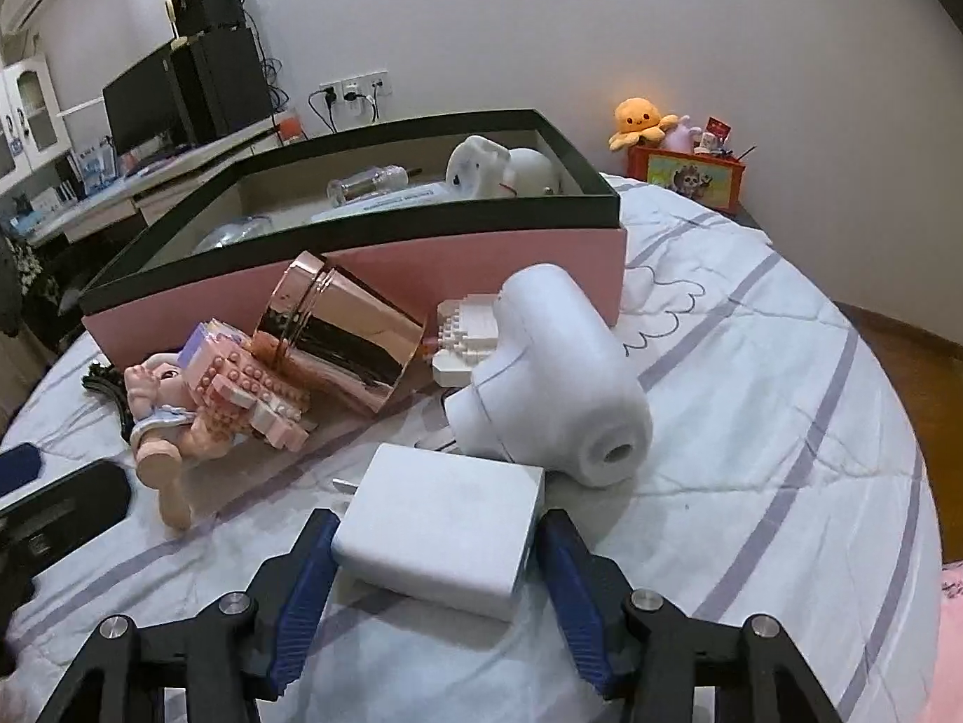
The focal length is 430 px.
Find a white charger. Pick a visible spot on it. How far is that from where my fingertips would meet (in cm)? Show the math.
Where the fingertips would meet: at (440, 530), depth ~ 12.9 cm
White charger: at (435, 526), depth ~ 10.5 cm
Ahead = object depth - fingertip depth = 10.5 - 12.9 = -2.4 cm
Right of the fingertips ~ -0.1 cm
Down from the fingertips ~ -0.8 cm
Distance = sqrt(ahead**2 + right**2 + down**2) = sqrt((-2.4)**2 + (-0.1)**2 + (-0.8)**2) = 2.5 cm
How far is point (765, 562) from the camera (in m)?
0.09
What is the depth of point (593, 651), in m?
0.07
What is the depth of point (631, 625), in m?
0.07
